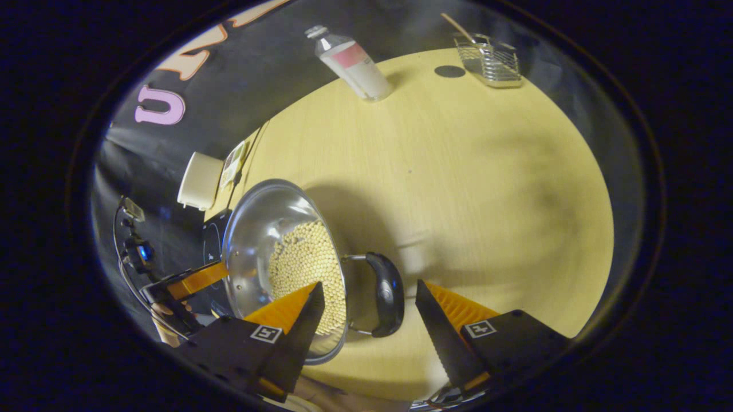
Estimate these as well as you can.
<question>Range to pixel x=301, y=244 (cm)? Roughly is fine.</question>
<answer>26 centimeters</answer>
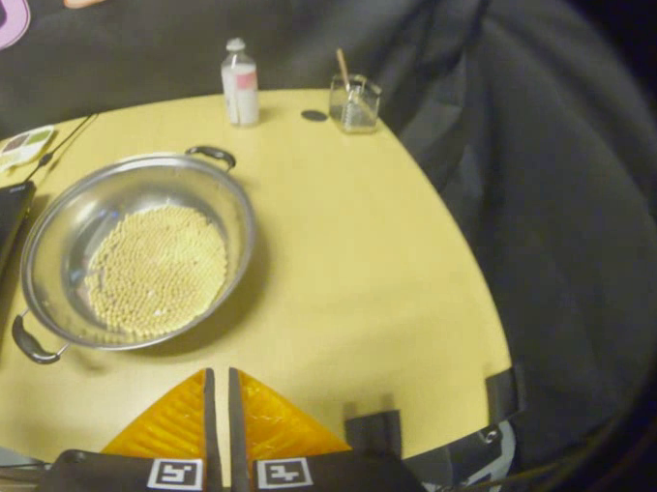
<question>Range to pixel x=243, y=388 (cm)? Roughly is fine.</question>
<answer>12 centimeters</answer>
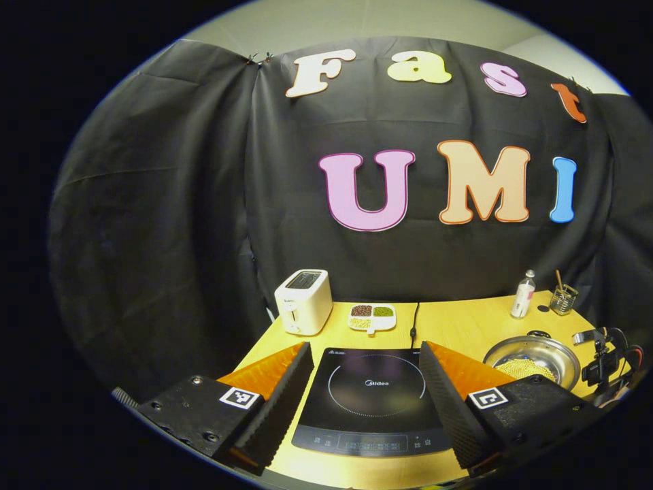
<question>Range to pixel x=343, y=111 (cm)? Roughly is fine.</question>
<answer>60 centimeters</answer>
